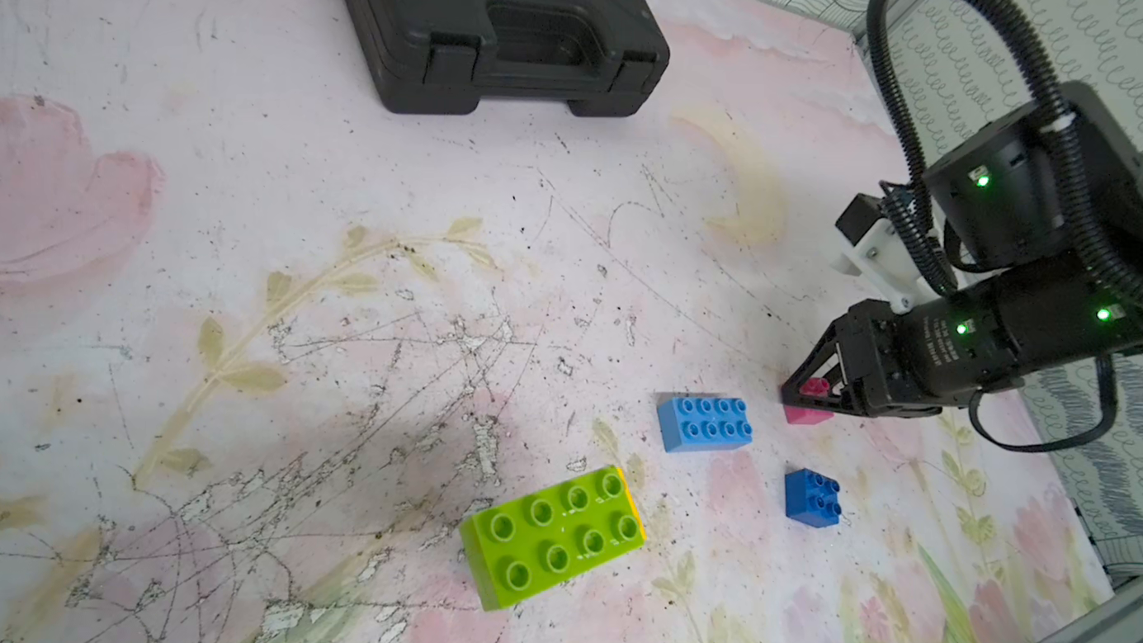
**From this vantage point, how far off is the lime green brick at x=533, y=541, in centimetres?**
approx. 19.8 centimetres

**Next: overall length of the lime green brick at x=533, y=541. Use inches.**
approx. 2.6 inches

